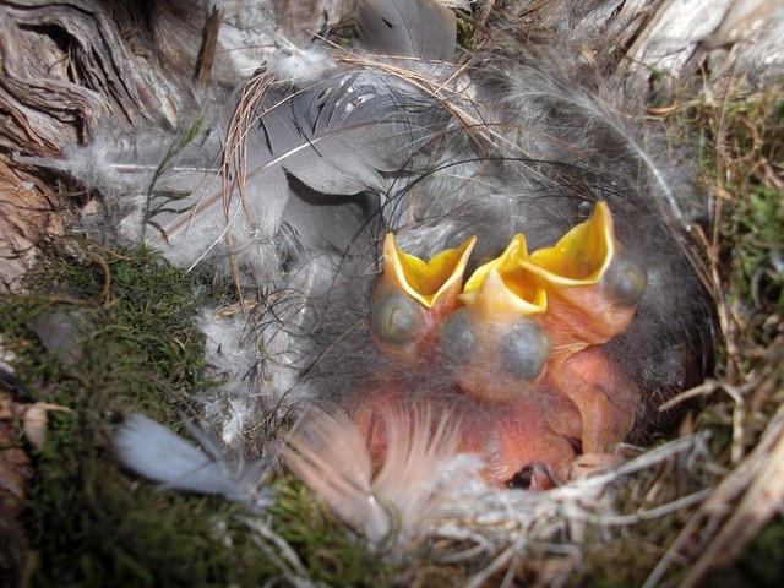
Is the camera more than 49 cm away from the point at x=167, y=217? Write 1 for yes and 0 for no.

0

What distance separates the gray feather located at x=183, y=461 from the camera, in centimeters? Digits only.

15.7

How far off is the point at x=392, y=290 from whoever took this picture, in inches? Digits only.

7.1

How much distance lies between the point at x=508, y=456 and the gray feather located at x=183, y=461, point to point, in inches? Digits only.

2.6

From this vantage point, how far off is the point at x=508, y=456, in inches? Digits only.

7.1

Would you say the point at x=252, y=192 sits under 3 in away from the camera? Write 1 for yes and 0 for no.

0

